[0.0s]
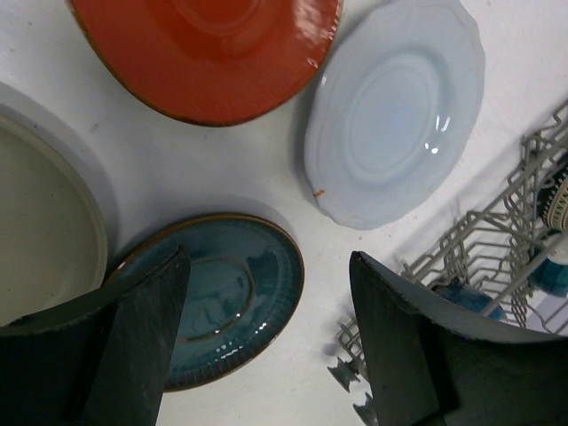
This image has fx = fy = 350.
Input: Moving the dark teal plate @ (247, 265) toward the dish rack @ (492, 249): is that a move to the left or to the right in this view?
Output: right
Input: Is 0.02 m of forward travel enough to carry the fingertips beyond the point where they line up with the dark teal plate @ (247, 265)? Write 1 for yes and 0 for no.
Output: 0
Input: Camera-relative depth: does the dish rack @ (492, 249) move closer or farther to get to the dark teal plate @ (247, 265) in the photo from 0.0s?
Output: closer
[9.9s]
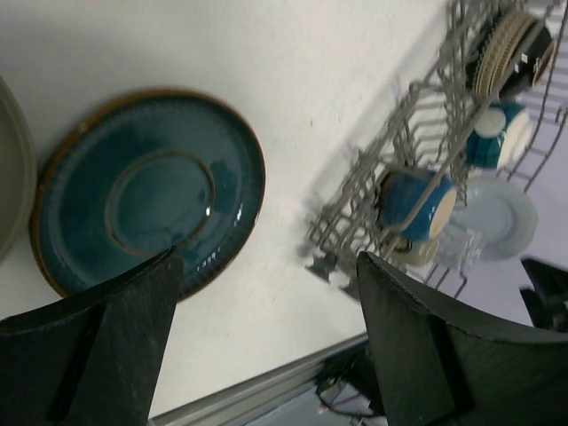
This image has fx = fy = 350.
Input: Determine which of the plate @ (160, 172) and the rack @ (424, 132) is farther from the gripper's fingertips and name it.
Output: the rack
